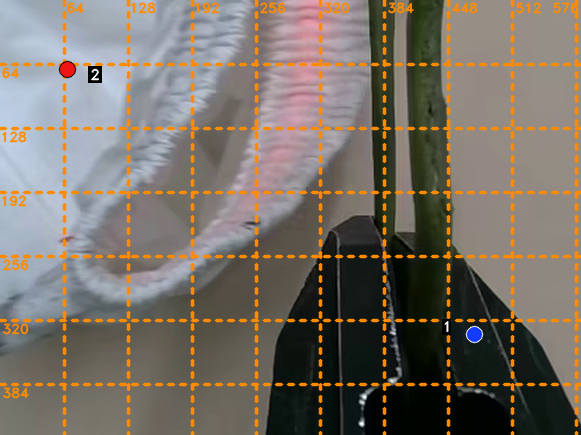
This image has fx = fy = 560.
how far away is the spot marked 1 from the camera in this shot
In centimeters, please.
6.3
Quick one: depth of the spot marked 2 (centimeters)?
16.3
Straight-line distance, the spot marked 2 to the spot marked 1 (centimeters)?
14.1
